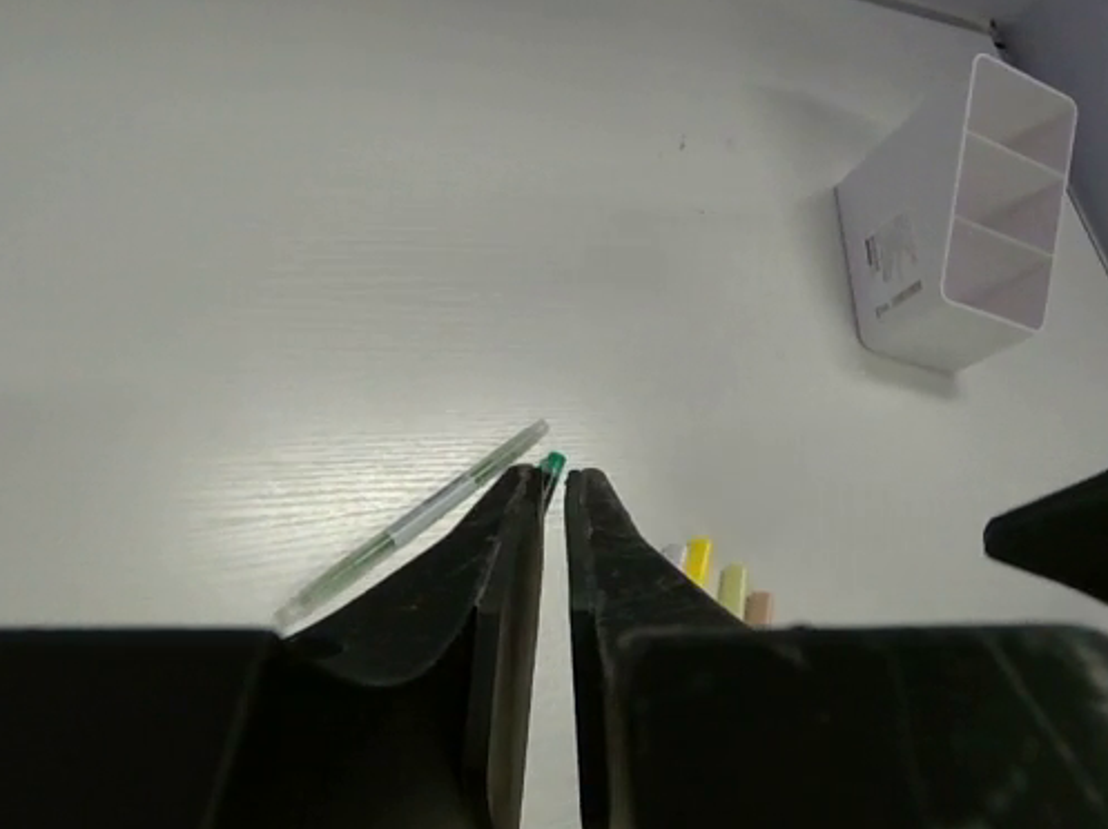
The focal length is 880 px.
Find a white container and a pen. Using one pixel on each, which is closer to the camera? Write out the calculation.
White container: at (953, 201), depth ≈ 52.6 cm
Pen: at (384, 542), depth ≈ 37.4 cm
Depths: 37.4 < 52.6
Closer to the camera: pen
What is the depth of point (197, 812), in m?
0.036
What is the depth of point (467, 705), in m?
0.086
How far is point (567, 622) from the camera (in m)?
0.401
